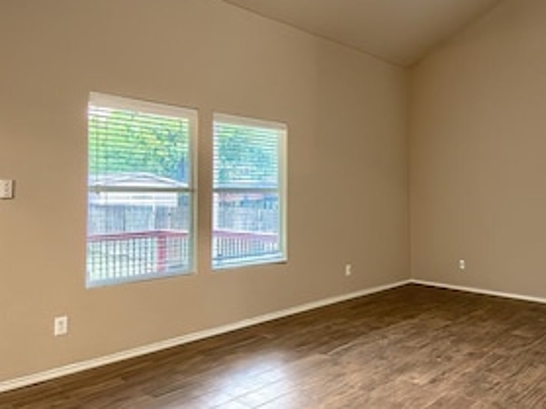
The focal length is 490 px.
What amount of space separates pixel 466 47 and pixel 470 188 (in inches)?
70.5

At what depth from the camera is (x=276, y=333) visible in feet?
15.1

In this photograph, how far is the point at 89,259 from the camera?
404 centimetres

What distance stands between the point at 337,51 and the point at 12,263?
370cm

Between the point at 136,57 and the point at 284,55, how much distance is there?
155 centimetres

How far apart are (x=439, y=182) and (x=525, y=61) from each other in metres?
1.87

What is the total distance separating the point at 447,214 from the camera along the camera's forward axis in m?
6.06

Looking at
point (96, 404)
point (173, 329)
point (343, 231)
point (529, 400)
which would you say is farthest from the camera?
point (343, 231)

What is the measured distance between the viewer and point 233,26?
4.64m

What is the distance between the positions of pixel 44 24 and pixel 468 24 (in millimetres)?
4489

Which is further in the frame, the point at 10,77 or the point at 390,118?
the point at 390,118

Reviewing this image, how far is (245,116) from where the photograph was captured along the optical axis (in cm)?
480

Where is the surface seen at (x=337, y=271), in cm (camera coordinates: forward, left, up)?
(569, -81, -76)

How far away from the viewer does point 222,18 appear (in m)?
4.56

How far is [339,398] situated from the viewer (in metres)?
3.14

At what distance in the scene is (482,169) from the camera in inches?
221

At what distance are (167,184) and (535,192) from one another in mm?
3879

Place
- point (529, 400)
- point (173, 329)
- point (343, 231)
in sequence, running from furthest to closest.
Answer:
point (343, 231) → point (173, 329) → point (529, 400)

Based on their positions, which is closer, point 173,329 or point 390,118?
point 173,329

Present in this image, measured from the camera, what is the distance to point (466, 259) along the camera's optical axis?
5.88 m

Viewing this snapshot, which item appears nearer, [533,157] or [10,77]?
[10,77]

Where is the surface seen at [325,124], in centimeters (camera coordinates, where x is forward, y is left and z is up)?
(550, -65, 91)

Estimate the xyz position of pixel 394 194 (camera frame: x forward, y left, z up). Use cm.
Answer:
(630, -165, 13)
